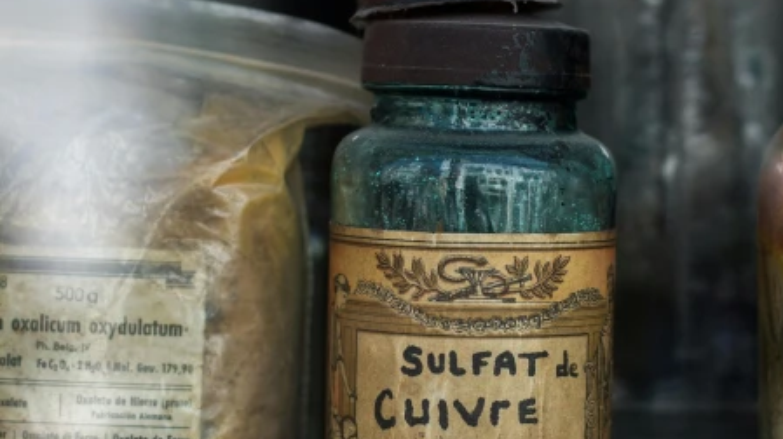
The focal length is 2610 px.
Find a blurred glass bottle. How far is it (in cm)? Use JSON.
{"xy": [677, 96], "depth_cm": 70.8}
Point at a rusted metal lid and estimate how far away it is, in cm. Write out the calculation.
Position in the image: (478, 54)
Opposite edges: (363, 49), (588, 58)
Apparent size = sqrt((588 - 363)^2 + (58 - 49)^2) = 225 px
Actual size: about 5.0 cm
Depth = focal length * actual size / apparent size = 2610 * 5.0 / 225 = 58.0 cm
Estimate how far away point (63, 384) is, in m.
0.593
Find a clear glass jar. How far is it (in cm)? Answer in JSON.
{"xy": [468, 197], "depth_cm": 57.2}
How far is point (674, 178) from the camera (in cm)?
70.4
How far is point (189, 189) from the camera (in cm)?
59.4
